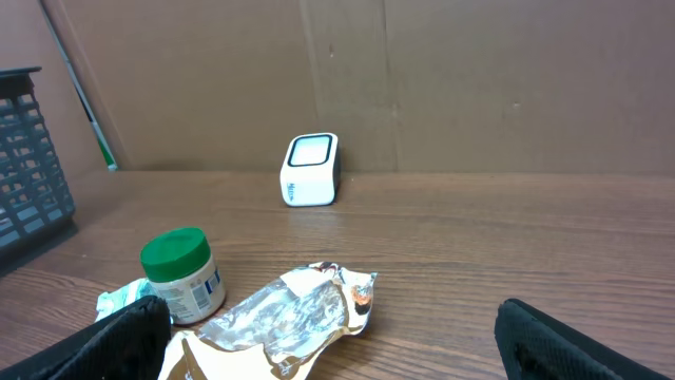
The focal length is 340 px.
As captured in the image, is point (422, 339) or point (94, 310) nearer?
point (422, 339)

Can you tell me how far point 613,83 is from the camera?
46.9cm

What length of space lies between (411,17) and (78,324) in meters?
0.60

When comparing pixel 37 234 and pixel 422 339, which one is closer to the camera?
pixel 422 339

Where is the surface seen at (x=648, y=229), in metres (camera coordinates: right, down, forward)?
(0.361, 0.047, 0.390)

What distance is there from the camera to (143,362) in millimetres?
84

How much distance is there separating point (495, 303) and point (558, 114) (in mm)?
340

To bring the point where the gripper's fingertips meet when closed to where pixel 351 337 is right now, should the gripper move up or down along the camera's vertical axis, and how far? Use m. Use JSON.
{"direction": "down", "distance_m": 0.103}

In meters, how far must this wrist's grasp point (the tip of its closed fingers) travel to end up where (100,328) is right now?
0.06

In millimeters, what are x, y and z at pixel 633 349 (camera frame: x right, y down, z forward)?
(233, 126, 265)

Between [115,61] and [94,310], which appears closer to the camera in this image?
[94,310]

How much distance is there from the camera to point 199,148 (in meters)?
0.83

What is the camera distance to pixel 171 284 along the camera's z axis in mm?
328

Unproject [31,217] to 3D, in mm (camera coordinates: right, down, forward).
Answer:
(-475, 46, 530)

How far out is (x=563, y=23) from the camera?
1.510ft

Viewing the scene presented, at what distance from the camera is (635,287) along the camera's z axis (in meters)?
0.32

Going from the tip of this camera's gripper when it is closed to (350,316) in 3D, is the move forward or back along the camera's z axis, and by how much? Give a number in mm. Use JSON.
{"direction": "forward", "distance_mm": 198}

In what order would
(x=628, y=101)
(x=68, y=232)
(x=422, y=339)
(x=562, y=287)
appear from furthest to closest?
(x=68, y=232) > (x=628, y=101) > (x=562, y=287) > (x=422, y=339)

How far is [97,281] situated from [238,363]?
1.033 ft

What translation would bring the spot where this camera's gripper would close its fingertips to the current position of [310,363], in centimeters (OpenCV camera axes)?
(-1.8, 9.9, 16.6)

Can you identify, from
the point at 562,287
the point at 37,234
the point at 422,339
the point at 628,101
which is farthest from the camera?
the point at 37,234

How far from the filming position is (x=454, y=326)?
1.016ft

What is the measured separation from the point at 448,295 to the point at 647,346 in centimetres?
15.2

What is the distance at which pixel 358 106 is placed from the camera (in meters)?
0.62

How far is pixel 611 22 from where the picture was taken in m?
0.44

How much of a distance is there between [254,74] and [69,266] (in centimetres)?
45.2

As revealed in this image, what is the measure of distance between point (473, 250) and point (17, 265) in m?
0.67
